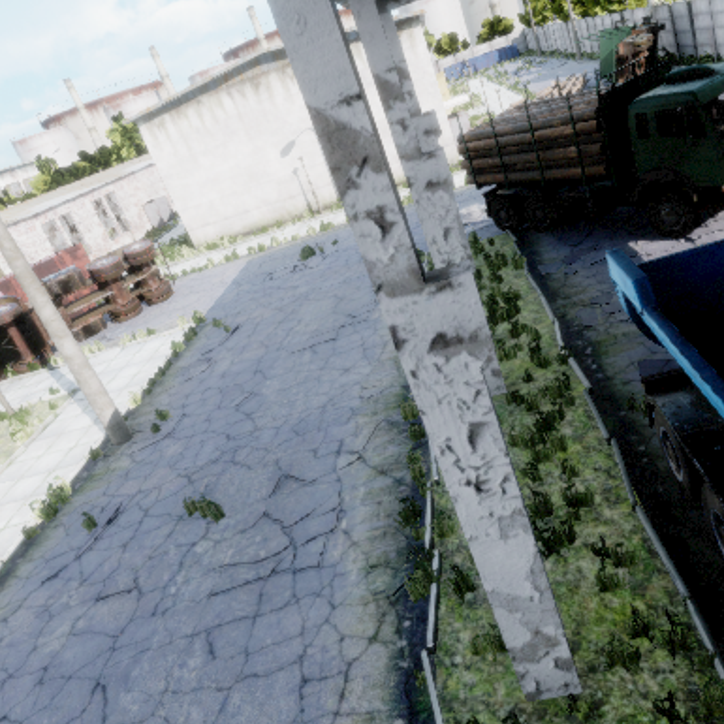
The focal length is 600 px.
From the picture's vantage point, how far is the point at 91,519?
42.2ft

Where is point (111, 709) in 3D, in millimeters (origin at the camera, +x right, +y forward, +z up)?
(-3333, 8780, -4604)

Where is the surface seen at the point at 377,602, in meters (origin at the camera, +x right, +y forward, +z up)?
(0.23, 8.63, -3.24)

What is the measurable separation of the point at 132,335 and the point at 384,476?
52.5 ft

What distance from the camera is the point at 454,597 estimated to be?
27.0 ft

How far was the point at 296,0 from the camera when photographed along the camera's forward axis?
3701 millimetres

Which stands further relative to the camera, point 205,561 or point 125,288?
point 125,288

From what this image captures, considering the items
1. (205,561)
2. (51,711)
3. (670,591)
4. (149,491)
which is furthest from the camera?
(149,491)

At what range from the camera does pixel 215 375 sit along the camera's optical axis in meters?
17.9

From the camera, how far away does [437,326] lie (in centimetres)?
472

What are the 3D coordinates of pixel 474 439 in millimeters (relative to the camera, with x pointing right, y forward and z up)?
(974, 5203, -635)

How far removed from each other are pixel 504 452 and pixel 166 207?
2081 inches

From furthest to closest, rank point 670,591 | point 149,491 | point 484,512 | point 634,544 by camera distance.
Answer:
1. point 149,491
2. point 634,544
3. point 670,591
4. point 484,512

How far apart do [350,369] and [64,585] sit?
7271 mm

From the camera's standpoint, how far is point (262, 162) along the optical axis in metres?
33.1

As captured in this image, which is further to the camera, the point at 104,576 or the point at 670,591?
the point at 104,576

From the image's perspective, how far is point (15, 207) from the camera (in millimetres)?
43290

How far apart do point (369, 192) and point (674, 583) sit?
19.8ft

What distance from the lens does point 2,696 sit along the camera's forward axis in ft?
32.0

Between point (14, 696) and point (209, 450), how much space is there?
18.2 ft

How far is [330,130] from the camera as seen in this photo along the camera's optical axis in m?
4.07

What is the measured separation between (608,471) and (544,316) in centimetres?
558

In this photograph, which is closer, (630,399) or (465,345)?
(465,345)
